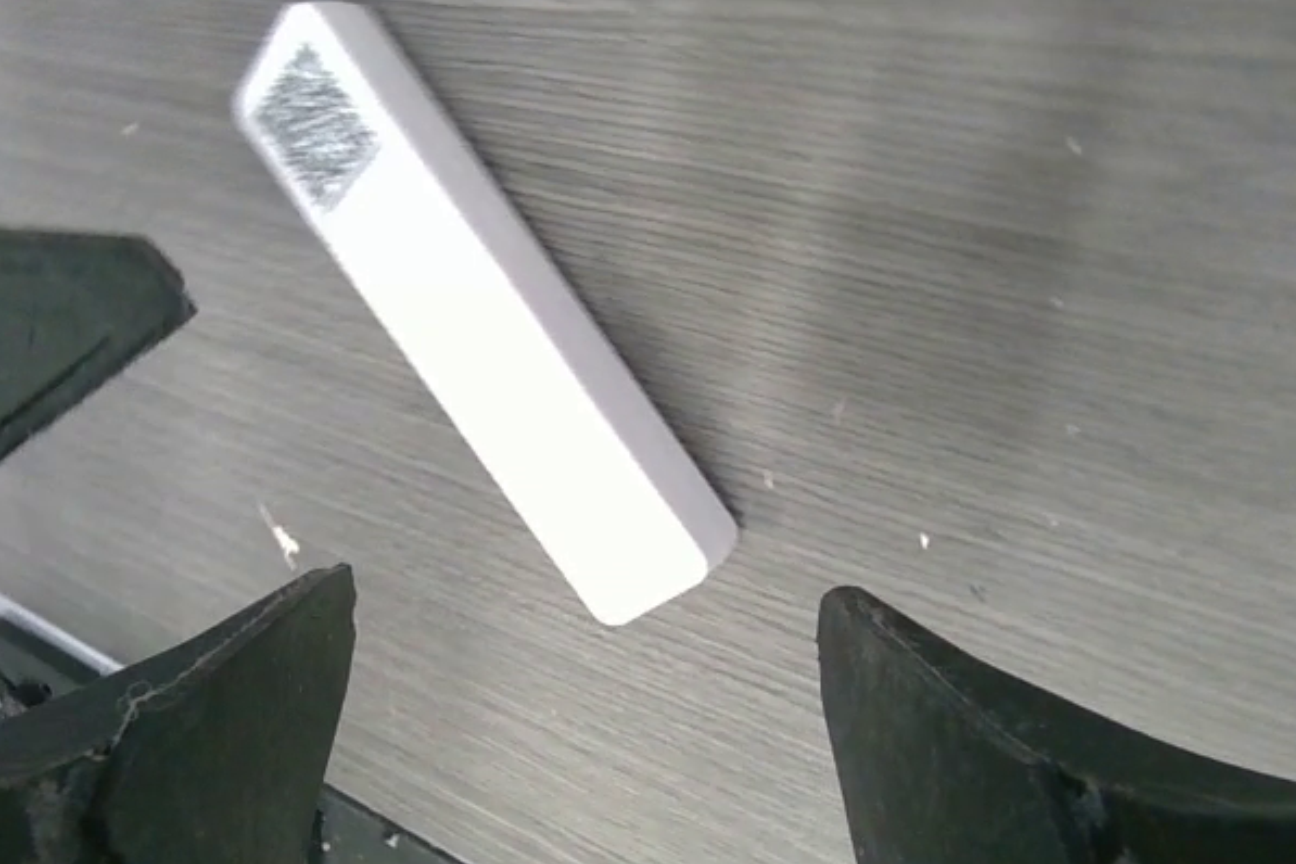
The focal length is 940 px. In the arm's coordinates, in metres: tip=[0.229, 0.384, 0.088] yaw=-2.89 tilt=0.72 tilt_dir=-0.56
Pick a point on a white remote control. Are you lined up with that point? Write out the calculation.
White remote control: pixel (387, 183)
Where the gripper would land, going straight down: (754, 468)
Offset right in the picture ≈ -0.077 m
Offset up in the picture ≈ 0.058 m
Picture right, in the arm's axes = (cos(yaw), sin(yaw)) = (cos(-2.89), sin(-2.89)) = (-0.969, -0.249)
Picture up, in the arm's axes = (-sin(yaw), cos(yaw)) = (0.249, -0.969)
Move = offset right × picture right + offset up × picture up = -0.077 × (-0.969, -0.249) + 0.058 × (0.249, -0.969) = (0.089, -0.037) m
Target = tip + move = (0.229, 0.384) + (0.089, -0.037) = (0.318, 0.347) m
Length of the move = √(0.089² + (-0.037)²) = 0.096 m
Lined up (within 0.02 m)? 0.096 ≥ 0.02, so no
